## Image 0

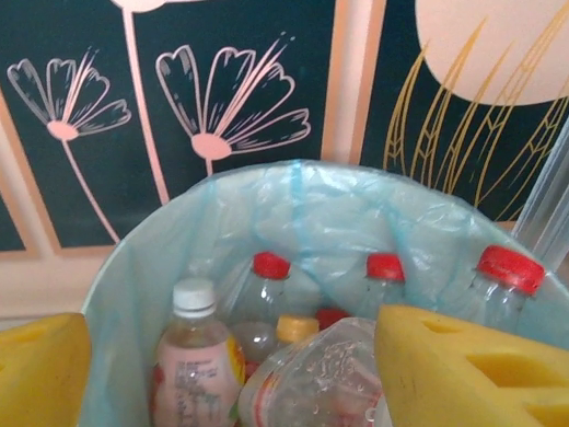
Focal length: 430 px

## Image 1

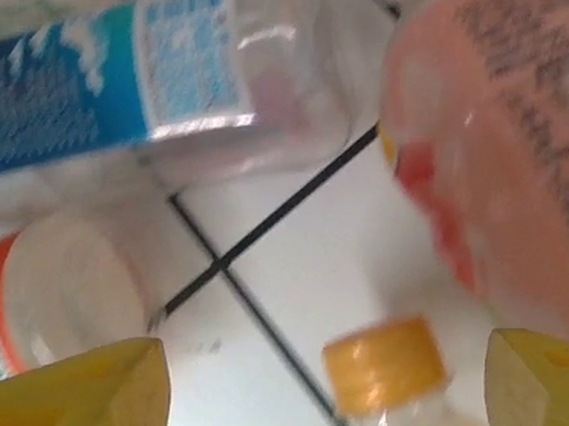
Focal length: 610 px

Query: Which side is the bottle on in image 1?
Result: Right
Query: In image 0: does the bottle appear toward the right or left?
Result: Left
